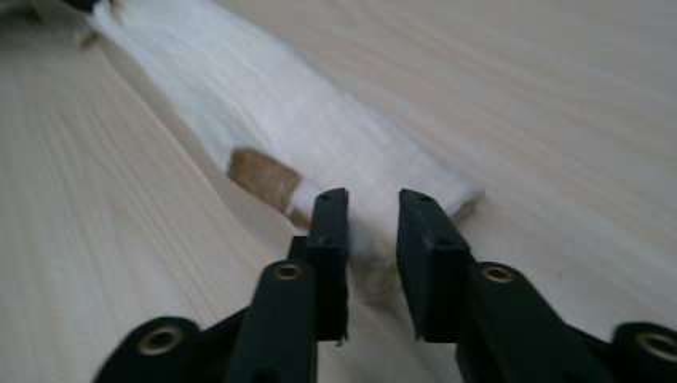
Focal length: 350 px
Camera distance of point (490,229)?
13.4 cm
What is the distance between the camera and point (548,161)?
14.7 cm
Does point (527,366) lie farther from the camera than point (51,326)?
Nope
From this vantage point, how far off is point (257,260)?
14.0 cm
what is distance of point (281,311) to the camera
5.9 cm
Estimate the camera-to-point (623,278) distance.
11.9 cm
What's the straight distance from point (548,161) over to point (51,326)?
21.4 cm
